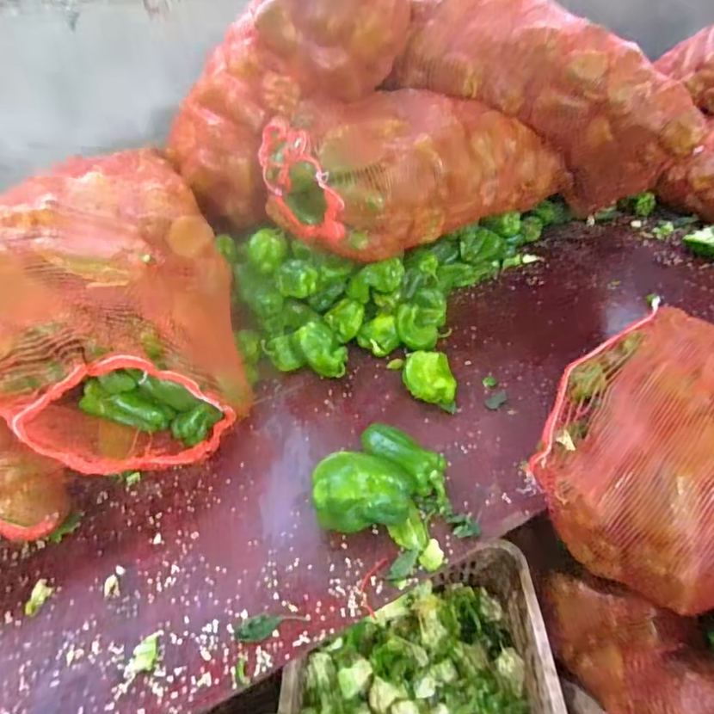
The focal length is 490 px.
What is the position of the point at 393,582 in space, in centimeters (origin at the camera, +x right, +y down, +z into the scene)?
(5.0, 31.0, 66.7)

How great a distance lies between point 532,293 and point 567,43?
1.774ft

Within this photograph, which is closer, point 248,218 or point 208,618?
point 208,618

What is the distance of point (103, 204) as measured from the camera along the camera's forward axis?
84.0cm

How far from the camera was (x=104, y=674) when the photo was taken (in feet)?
1.945

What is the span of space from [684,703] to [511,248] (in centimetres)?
102.0

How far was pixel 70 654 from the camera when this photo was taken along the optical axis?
0.616 m

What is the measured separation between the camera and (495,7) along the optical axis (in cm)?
113.9

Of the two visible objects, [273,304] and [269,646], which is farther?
[273,304]

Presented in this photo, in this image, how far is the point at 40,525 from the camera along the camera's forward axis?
733 mm

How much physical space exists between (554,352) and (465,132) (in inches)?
19.47

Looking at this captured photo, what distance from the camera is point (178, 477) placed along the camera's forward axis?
84.1 cm

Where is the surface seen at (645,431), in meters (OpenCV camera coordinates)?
(0.411, 0.106, 0.692)

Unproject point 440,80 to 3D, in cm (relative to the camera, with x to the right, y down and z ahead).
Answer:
(19.9, -66.4, 116.7)

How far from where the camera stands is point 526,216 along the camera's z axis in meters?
1.412

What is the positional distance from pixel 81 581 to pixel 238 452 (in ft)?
0.975

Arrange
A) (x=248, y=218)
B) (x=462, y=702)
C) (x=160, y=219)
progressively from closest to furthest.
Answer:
(x=462, y=702) < (x=160, y=219) < (x=248, y=218)

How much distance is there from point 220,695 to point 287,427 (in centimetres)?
43.9

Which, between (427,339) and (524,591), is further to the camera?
(427,339)

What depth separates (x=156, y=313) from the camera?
79.9 centimetres

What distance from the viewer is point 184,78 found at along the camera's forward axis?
124.8cm

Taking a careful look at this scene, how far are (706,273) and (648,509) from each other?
0.870 m

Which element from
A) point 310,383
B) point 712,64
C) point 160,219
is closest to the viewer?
point 160,219
